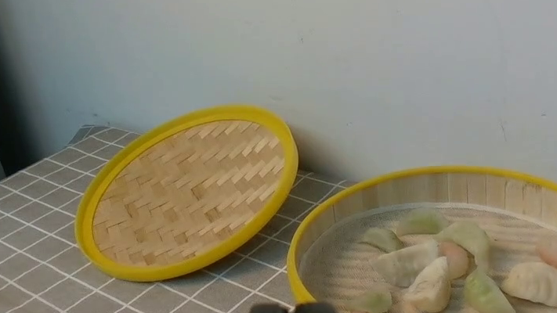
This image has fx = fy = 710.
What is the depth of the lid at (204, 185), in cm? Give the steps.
True size ≈ 21.9 cm
Edges: (81, 247), (293, 141)
Size in the image = √((293 − 81)² + (247 − 141)²) = 237 px
Depth = focal length × true size ÷ size in the image = 710 × 21.9 ÷ 237 = 65.6 cm
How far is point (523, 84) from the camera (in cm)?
59.5
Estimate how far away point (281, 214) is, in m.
0.693
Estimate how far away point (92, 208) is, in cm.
68.4
